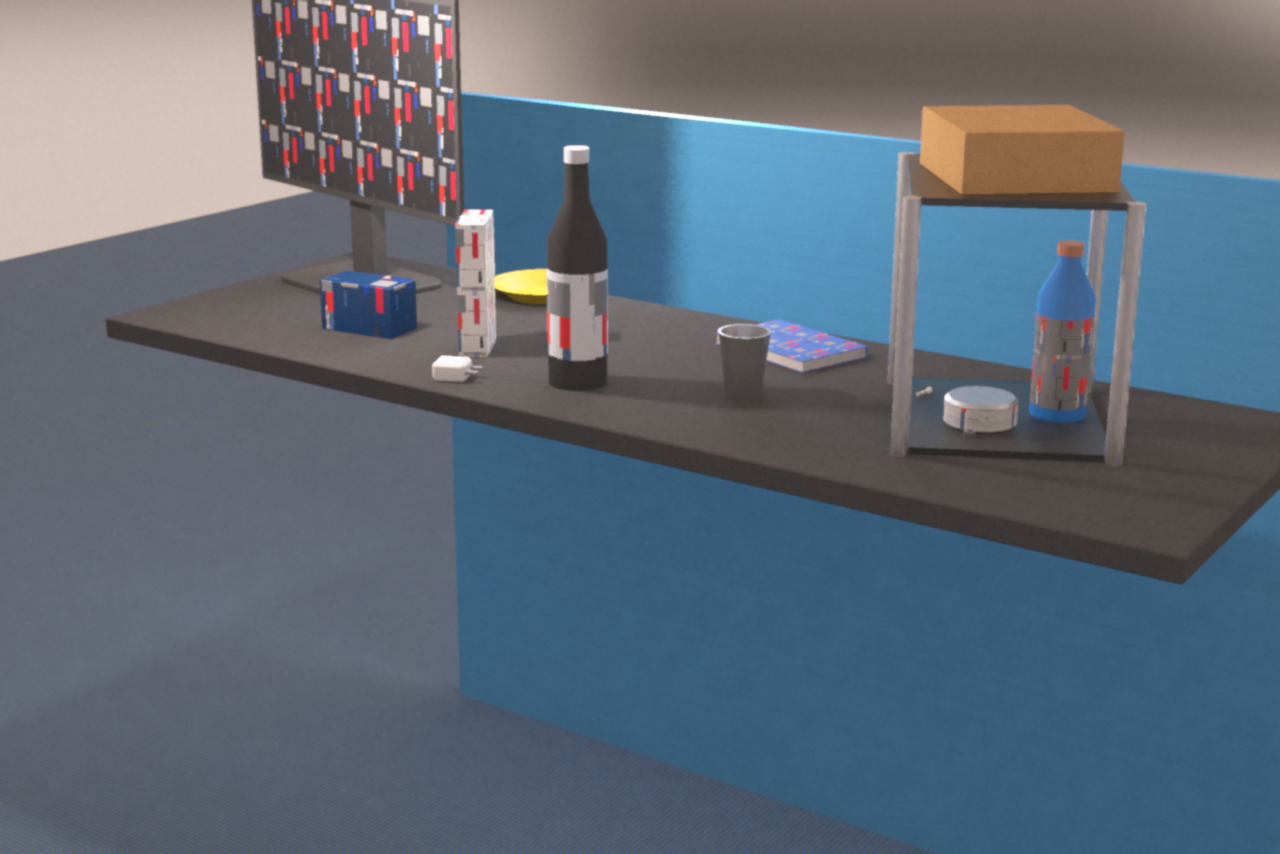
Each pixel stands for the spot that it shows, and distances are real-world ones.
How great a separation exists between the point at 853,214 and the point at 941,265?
161 millimetres

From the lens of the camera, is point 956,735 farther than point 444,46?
Yes

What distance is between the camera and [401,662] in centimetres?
366.8

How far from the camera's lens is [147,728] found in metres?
3.399

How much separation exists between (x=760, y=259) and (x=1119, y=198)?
0.963m

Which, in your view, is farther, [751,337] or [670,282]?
[670,282]

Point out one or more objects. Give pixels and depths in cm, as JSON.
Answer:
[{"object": "cup", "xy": [744, 358], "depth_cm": 226.4}, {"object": "can", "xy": [981, 409], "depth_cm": 211.2}]

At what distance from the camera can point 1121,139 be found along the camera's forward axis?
2.004m

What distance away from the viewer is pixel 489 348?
2470 mm

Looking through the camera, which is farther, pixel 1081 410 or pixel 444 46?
pixel 444 46

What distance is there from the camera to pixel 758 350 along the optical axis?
226.4 centimetres

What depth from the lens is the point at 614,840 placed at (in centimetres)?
303.3

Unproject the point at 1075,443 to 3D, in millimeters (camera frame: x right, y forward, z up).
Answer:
(498, 2096, -19)

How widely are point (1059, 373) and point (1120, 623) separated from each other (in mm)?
691

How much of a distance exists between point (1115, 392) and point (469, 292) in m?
0.862

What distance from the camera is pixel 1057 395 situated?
2.161 m

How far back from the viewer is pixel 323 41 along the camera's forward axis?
276.1 cm

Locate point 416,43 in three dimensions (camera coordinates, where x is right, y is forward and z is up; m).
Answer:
(-0.317, 2.597, 0.544)
